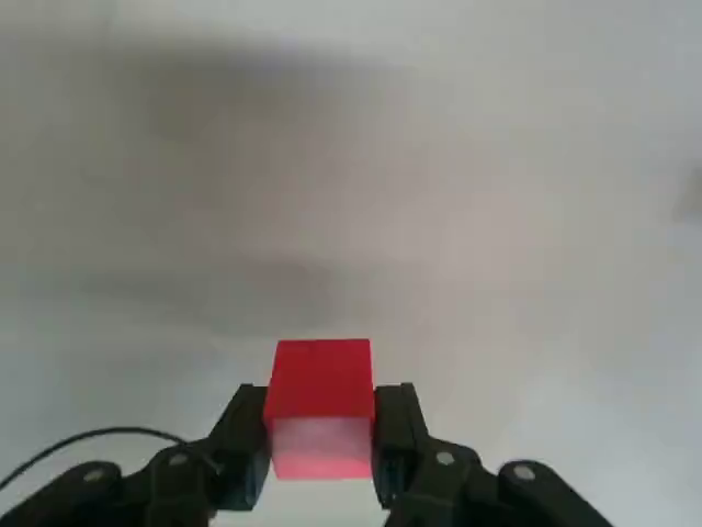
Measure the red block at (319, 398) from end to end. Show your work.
Actual span ≈ 4.3 cm
Edges: (319, 340), (319, 478)
Span in pixels = 478 - 340 = 138 px
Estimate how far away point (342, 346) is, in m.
0.146
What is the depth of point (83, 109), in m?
0.167
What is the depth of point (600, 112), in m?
0.202
